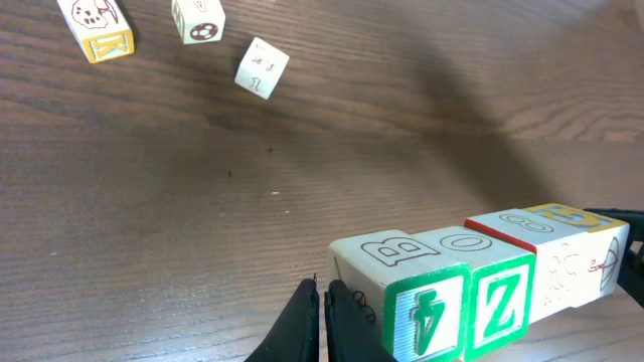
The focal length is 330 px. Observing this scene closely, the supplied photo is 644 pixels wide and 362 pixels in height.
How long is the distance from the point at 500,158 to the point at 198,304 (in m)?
0.356

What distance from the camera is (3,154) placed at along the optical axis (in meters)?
0.196

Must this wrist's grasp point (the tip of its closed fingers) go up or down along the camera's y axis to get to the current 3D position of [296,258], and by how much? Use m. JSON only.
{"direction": "down", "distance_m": 0.027}

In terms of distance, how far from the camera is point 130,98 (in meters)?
0.232

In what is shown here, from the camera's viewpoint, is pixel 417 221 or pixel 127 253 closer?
pixel 127 253

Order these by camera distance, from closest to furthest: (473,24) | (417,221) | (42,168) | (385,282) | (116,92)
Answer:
(385,282)
(42,168)
(116,92)
(417,221)
(473,24)

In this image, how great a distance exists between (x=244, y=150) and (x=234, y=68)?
0.231 feet

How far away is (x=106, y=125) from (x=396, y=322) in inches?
9.10

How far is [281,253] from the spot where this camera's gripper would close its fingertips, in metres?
0.163

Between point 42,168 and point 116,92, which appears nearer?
point 42,168

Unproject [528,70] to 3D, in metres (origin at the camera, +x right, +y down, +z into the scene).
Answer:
(0.286, -0.155, 0.452)

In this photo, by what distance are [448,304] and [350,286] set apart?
1.03 inches

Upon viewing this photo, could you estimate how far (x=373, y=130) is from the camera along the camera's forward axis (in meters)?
0.316

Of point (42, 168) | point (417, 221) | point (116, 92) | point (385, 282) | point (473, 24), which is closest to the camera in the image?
point (385, 282)

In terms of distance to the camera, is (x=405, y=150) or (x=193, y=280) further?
(x=405, y=150)

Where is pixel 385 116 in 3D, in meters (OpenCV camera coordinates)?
(0.062, -0.066, 0.326)

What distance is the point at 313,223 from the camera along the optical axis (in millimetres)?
269

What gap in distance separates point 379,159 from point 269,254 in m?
0.137

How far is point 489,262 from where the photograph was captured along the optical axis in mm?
93

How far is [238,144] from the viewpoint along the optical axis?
0.258 m

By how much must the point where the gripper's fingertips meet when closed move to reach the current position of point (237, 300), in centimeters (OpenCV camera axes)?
(-6.1, 5.1, 13.8)

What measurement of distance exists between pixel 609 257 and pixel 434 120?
24.8cm

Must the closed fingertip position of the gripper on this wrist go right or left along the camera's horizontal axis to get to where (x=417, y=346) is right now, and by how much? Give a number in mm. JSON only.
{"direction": "right", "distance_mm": 25}

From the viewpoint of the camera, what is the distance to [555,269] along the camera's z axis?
0.109 metres

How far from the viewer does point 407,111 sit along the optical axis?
0.340 meters

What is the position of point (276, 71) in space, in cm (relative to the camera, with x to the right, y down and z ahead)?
(-3.7, -8.5, 25.1)

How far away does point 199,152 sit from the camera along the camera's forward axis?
0.244 metres
